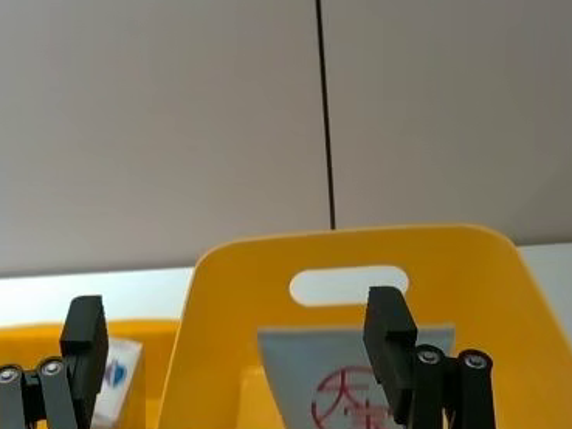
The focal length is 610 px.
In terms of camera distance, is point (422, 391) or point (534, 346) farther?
point (534, 346)

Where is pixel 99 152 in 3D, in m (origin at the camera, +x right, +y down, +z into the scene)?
(-0.159, -0.053, 0.510)

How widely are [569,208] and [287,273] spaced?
0.883 ft

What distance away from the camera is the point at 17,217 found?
552 millimetres

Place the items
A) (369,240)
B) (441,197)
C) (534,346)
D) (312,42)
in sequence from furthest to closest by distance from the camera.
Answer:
(441,197), (312,42), (369,240), (534,346)

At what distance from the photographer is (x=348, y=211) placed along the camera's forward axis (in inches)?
21.58

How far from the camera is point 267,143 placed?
1.655 feet

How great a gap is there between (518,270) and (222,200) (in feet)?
0.866

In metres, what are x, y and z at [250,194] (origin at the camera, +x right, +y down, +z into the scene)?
(-0.032, -0.017, 0.535)

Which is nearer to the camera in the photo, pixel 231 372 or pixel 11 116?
pixel 231 372

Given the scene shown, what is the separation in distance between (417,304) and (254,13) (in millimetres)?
233

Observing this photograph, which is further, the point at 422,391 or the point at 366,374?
the point at 366,374

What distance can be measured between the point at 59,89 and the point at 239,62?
14.8 cm

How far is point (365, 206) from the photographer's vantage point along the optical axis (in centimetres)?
54.5

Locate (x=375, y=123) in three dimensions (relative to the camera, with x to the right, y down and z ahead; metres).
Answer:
(0.069, -0.071, 0.493)

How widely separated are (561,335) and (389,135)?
23.4 cm

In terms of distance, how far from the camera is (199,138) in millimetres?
501

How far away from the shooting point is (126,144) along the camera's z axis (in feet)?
1.658

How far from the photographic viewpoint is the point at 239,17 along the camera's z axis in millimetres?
445

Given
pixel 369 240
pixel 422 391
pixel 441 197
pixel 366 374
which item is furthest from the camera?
pixel 441 197

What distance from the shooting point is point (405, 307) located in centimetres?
16.9

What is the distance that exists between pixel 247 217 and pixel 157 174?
0.089m

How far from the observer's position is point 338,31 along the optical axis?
450 millimetres
